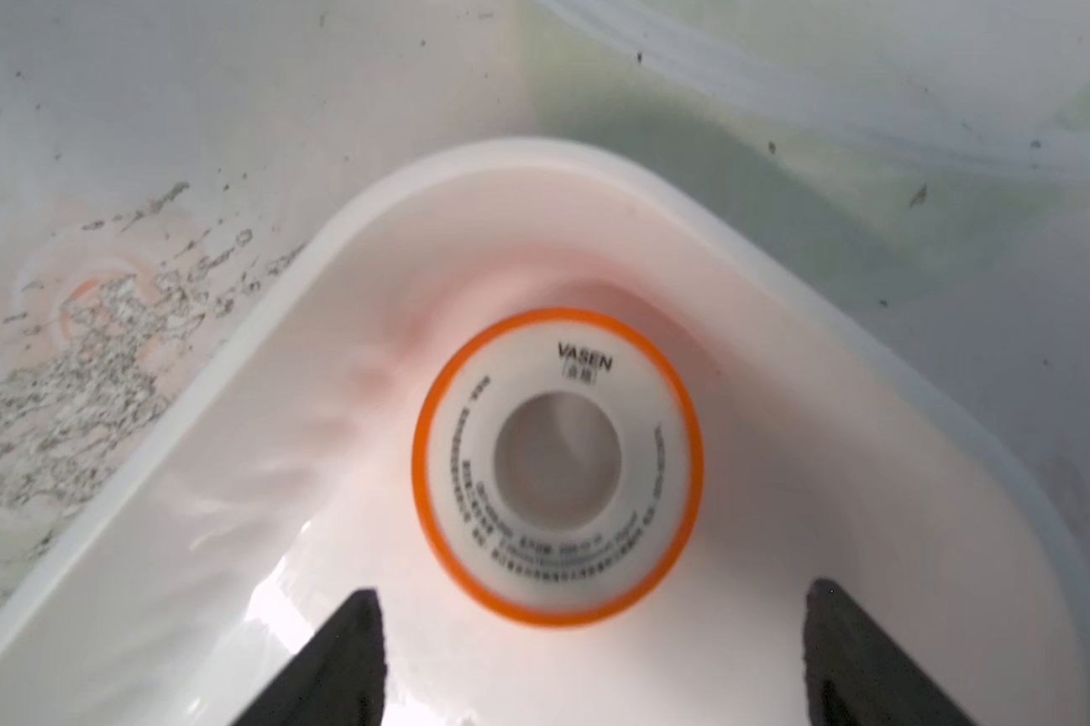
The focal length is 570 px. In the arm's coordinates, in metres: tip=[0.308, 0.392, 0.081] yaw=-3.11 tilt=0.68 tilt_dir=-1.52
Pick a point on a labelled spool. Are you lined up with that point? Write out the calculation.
Labelled spool: at (500, 467)
Spot straight below the gripper: (584, 554)
Offset right in the image ≈ -0.020 m
Offset up in the image ≈ 0.018 m
Image right, in the arm's axes = (cos(yaw), sin(yaw)) = (cos(-3.11), sin(-3.11)) = (-1.000, -0.032)
Image up, in the arm's axes = (-sin(yaw), cos(yaw)) = (0.032, -1.000)
Move = offset right × image right + offset up × image up = -0.020 × (-1.000, -0.032) + 0.018 × (0.032, -1.000) = (0.021, -0.017) m
Goal = tip + move = (0.308, 0.392) + (0.021, -0.017) = (0.329, 0.375) m
Length of the move = √(0.021² + (-0.017)²) = 0.027 m
Lined up (within 0.02 m)? 0.027 ≥ 0.02, so no
